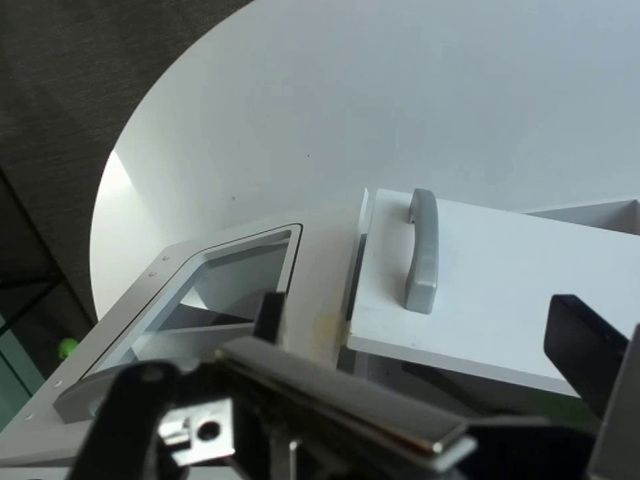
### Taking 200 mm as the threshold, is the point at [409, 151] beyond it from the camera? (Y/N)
Y

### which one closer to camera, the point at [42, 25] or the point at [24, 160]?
the point at [42, 25]

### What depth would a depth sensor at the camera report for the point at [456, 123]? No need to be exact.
512 mm

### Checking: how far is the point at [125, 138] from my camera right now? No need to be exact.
591 mm

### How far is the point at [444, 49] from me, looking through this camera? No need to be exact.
481 mm

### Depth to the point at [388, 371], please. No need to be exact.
439 mm

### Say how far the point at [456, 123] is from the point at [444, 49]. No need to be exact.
76 mm

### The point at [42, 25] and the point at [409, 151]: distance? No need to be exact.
1236 mm

